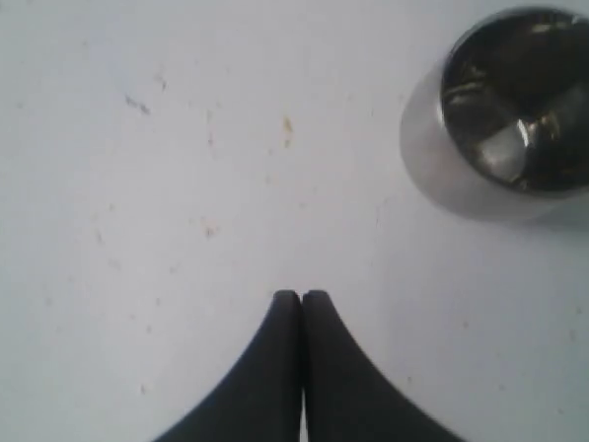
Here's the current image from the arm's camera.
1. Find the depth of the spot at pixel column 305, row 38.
9.4 inches.
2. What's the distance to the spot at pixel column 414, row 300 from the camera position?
8.7 inches.
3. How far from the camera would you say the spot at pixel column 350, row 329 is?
8.7 inches.
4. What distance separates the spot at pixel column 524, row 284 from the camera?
8.7 inches.
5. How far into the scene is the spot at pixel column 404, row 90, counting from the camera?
9.3 inches.
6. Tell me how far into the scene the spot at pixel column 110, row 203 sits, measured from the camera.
9.0 inches.
